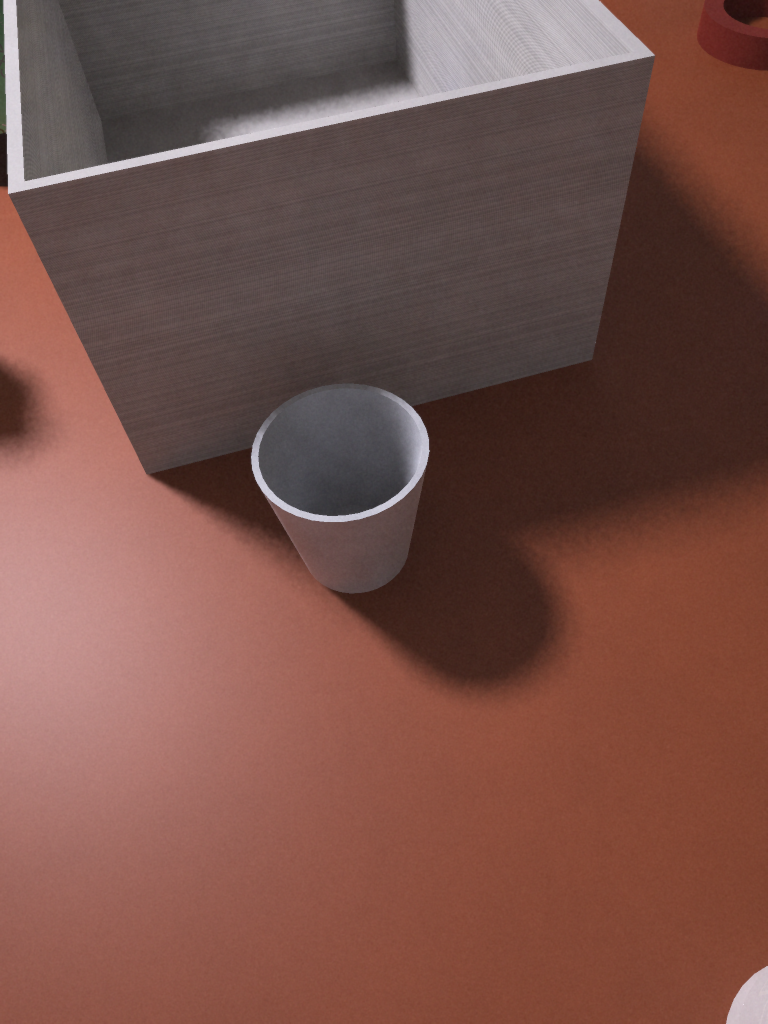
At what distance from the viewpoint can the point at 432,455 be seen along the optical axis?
0.43 m

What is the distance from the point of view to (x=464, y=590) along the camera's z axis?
1.259 ft

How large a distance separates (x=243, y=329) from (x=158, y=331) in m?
0.04

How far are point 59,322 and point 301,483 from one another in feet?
0.78

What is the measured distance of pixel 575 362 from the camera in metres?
0.46

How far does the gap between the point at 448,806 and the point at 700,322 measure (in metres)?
0.32

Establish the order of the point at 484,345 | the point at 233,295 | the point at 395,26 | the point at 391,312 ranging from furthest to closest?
the point at 395,26, the point at 484,345, the point at 391,312, the point at 233,295

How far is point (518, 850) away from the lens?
31.6cm

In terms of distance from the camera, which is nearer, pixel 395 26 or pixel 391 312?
pixel 391 312

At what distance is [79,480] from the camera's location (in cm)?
43.7

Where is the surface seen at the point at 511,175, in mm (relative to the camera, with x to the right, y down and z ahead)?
(56, -147, 353)

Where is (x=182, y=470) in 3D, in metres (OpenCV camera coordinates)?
(-0.109, -0.023, 0.437)

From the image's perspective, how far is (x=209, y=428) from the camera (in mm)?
422

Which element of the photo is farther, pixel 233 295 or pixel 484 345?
pixel 484 345

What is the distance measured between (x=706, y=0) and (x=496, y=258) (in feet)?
1.48

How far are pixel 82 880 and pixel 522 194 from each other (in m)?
0.34

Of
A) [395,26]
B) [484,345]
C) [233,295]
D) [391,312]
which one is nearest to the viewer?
[233,295]

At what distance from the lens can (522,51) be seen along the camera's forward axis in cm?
43.3

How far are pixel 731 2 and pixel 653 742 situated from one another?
2.106 ft

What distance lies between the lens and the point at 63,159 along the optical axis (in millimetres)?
407

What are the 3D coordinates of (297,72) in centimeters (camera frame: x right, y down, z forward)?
(-7.1, -36.0, 65.9)

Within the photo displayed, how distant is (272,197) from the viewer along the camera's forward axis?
1.079ft

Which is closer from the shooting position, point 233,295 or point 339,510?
point 233,295
